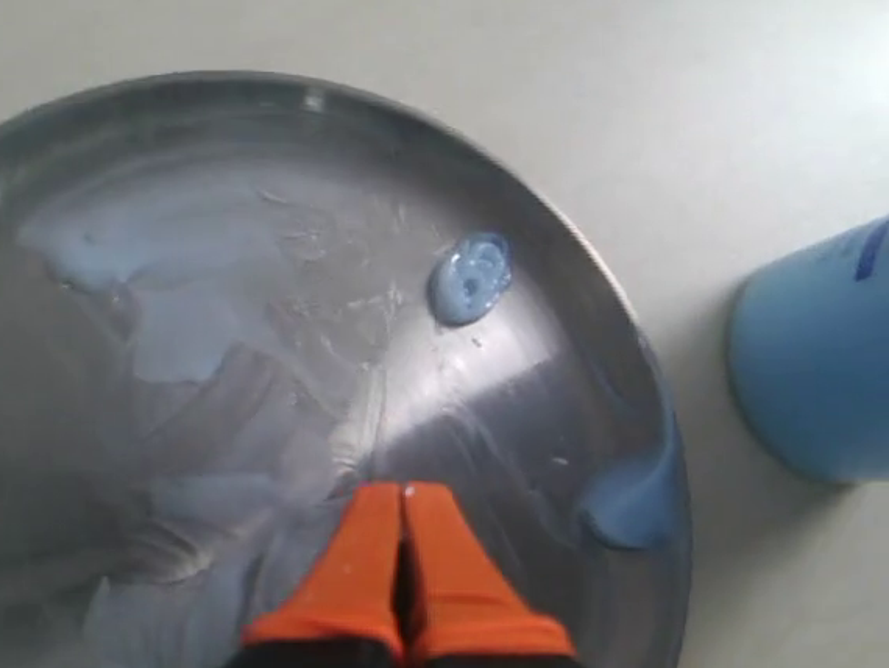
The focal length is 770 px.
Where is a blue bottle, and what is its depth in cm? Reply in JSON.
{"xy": [816, 319], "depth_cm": 24.5}
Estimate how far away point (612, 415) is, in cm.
25.9
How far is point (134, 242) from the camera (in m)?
0.229
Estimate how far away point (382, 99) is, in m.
0.249
